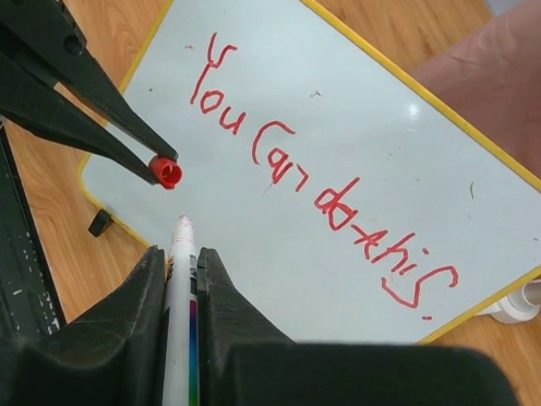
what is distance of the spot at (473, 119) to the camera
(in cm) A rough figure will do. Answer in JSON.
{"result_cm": 52}
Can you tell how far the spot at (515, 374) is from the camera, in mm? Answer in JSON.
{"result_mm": 588}
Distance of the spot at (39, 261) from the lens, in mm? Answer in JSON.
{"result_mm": 459}
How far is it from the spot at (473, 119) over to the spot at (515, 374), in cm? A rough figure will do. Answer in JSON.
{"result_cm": 30}
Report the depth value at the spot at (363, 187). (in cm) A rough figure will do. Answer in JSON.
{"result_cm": 38}
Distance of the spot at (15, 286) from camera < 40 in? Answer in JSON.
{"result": true}
